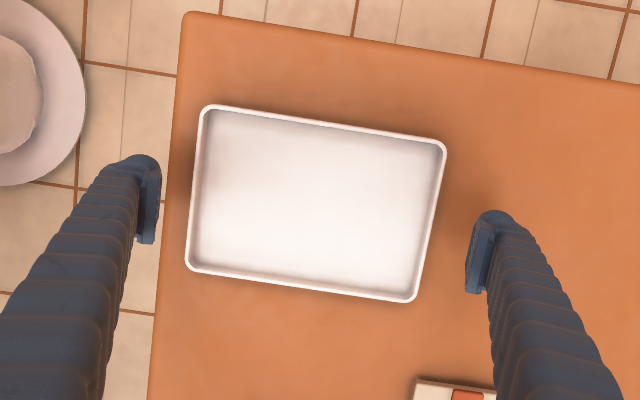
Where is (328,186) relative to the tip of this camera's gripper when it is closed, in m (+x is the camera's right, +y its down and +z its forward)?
(0.008, -0.022, 0.045)

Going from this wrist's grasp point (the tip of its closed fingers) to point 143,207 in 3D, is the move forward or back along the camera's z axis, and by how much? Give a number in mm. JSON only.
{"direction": "back", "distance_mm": 45}

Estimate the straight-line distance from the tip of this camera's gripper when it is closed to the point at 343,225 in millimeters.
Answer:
55

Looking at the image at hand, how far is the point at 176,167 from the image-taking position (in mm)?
348

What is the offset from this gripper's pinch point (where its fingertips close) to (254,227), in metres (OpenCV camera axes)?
(-0.046, 0.008, 0.051)

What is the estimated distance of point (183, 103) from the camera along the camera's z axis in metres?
0.339

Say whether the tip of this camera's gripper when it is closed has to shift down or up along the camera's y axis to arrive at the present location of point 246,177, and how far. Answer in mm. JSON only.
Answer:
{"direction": "up", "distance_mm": 28}

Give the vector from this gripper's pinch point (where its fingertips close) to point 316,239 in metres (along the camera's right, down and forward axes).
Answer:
(0.000, 0.017, 0.053)

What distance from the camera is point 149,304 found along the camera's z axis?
122.9 centimetres

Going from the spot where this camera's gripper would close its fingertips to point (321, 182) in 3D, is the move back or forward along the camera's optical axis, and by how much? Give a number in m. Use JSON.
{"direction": "forward", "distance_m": 0.044}

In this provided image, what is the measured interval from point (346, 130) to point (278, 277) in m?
0.118

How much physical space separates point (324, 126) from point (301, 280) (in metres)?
0.114

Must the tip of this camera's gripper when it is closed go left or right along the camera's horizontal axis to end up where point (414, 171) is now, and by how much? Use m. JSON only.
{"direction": "right", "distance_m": 0.070}

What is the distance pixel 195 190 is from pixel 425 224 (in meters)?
0.164

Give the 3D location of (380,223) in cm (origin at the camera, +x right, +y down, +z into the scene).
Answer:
(4.4, 1.7, 35.3)

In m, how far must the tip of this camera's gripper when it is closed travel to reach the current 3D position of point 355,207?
0.056

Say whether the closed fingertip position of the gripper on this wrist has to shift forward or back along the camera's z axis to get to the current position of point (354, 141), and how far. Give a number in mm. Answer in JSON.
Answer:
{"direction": "forward", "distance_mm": 38}

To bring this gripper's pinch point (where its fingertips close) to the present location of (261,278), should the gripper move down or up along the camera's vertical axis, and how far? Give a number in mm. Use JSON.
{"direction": "down", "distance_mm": 45}

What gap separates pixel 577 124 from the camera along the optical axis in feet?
1.117

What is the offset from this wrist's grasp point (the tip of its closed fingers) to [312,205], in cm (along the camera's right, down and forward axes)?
(-0.3, -0.8, 4.8)
